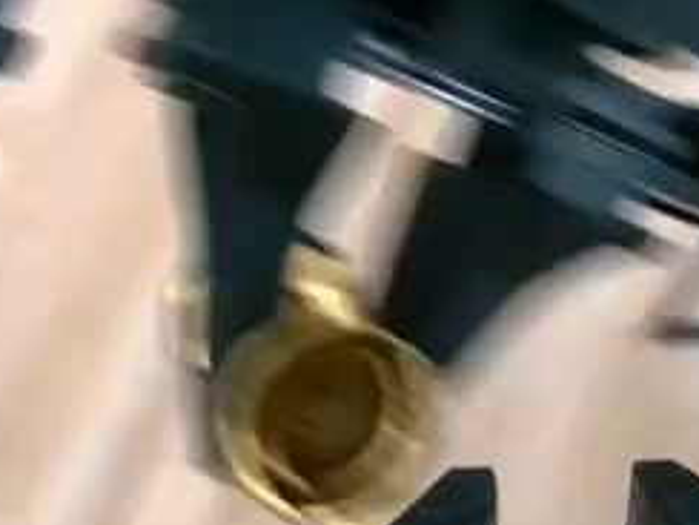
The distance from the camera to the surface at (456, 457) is 45 centimetres.
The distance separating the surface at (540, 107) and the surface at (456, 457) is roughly 31 centimetres.
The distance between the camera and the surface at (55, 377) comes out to 47 centimetres.
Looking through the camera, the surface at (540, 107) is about 16 centimetres away.
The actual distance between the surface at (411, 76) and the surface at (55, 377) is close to 36 centimetres.
